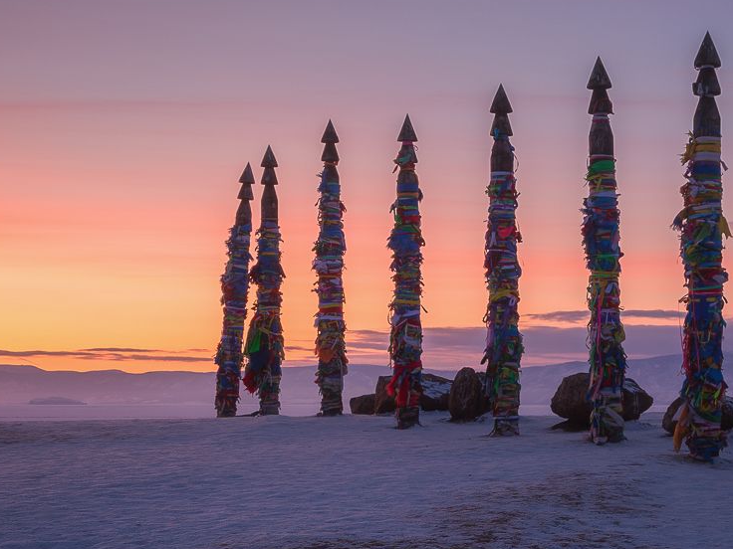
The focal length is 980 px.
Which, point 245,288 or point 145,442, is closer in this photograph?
point 145,442

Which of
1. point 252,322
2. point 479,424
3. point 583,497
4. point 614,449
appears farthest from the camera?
point 252,322

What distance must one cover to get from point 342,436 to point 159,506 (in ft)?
31.8

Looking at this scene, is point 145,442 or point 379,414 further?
point 379,414

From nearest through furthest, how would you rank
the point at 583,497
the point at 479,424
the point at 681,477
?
1. the point at 583,497
2. the point at 681,477
3. the point at 479,424

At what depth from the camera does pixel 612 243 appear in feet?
70.6

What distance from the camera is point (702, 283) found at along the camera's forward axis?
18715 millimetres

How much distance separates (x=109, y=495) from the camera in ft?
49.3

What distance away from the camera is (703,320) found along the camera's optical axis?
60.9ft

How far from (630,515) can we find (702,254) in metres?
7.57

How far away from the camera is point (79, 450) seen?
20.9 meters

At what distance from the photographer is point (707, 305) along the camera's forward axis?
18.6m

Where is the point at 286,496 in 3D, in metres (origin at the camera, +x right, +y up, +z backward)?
(-1.10, -3.23, -14.73)

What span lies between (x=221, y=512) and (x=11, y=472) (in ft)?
19.0

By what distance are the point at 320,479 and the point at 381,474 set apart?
1.13 meters

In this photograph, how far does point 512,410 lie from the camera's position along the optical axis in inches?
915

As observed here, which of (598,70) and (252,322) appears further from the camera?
(252,322)

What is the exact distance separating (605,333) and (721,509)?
8089 millimetres

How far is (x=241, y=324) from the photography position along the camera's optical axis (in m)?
33.0

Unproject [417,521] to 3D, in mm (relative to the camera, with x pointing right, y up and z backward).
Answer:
(669, -2998, -12102)

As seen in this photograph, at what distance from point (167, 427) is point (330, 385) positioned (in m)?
5.09

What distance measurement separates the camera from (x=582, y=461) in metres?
18.0

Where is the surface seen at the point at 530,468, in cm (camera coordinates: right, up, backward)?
(295, -344, -1731)
